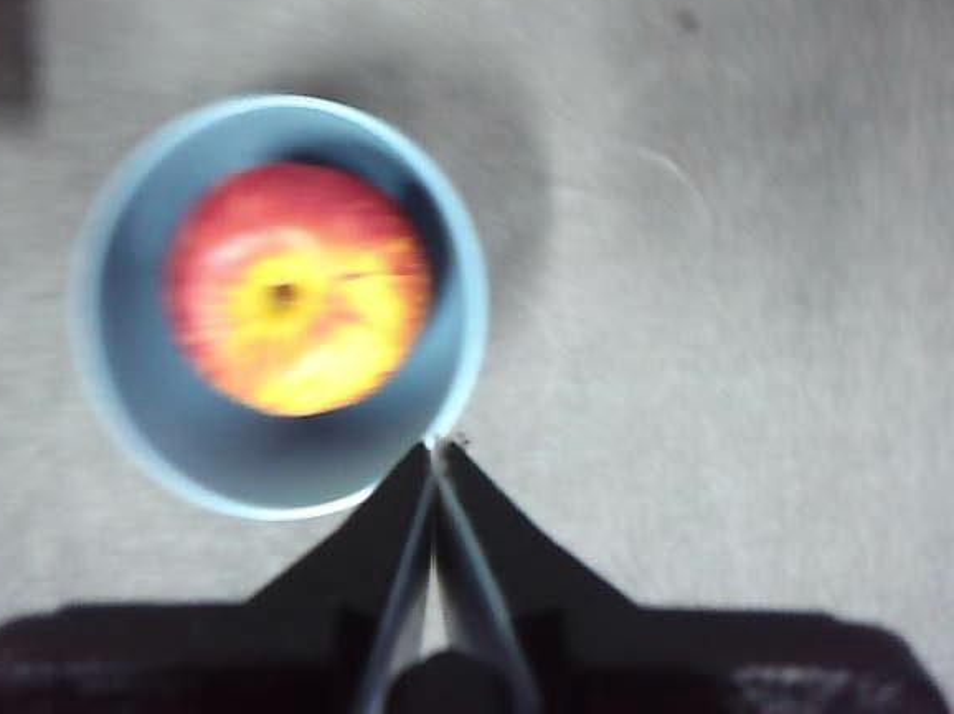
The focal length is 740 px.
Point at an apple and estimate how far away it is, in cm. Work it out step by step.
Position in the image: (296, 289)
Edges: (177, 229), (410, 345)
Size in pixels = √((410 - 177)² + (345 - 229)²) = 260 px
Real size ≈ 7.8 cm
Distance = focal length × real size / size in pixels = 740 × 7.8 / 260 = 22.2 cm
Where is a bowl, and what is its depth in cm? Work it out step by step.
Position in the image: (236, 459)
Edges: (278, 96), (278, 518)
Size in pixels = 518 - 96 = 422 px
Real size ≈ 12.3 cm
Distance = focal length × real size / size in pixels = 740 × 12.3 / 422 = 21.6 cm
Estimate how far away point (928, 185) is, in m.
0.23
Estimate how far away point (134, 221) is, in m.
0.23
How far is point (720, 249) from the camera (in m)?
0.24
